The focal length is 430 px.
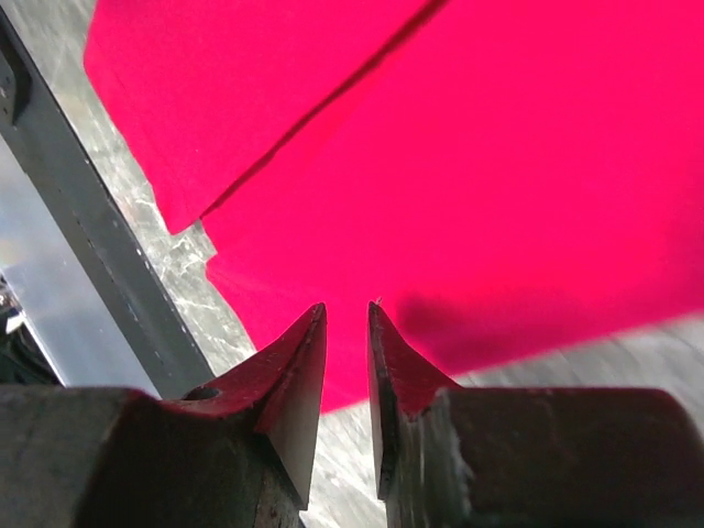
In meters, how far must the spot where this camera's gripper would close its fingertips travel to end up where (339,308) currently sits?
0.043

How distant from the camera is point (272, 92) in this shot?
0.170m

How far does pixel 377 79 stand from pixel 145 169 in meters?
0.174

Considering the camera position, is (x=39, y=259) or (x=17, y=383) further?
(x=17, y=383)

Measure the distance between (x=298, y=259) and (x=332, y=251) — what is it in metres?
0.022

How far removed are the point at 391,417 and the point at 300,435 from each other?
47 millimetres

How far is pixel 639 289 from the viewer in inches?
4.46

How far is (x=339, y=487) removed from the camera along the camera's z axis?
0.258m

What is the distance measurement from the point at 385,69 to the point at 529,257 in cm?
7.3

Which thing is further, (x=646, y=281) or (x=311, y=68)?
(x=311, y=68)

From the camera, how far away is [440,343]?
0.162 meters

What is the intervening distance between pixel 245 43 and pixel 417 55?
3.12 inches

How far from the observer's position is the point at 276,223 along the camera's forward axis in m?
0.198

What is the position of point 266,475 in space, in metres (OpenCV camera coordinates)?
(-0.016, 0.037, 0.075)

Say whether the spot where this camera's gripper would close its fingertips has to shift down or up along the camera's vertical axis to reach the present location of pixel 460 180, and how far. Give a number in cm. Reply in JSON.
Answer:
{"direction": "up", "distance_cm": 4.4}

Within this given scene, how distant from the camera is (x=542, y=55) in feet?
0.349

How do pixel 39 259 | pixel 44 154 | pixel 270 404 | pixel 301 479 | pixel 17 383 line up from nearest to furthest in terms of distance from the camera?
pixel 270 404 → pixel 301 479 → pixel 44 154 → pixel 39 259 → pixel 17 383

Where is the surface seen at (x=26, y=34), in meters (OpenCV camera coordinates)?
(-0.228, -0.155, 0.292)

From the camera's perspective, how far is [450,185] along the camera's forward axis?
0.450ft

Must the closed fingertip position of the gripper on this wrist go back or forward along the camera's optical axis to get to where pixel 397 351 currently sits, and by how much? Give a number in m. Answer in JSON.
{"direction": "back", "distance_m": 0.048}

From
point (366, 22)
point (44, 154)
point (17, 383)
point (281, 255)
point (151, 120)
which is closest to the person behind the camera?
point (366, 22)

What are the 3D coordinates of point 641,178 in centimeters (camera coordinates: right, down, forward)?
(6.8, -2.0, 10.4)

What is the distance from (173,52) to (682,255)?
0.213 m

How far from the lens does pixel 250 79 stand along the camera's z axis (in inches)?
6.89

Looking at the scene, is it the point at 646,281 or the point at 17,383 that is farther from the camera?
the point at 17,383

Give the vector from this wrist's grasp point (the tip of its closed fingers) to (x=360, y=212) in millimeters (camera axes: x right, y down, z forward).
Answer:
(5, -37, 16)

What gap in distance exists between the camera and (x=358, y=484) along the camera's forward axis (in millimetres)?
244
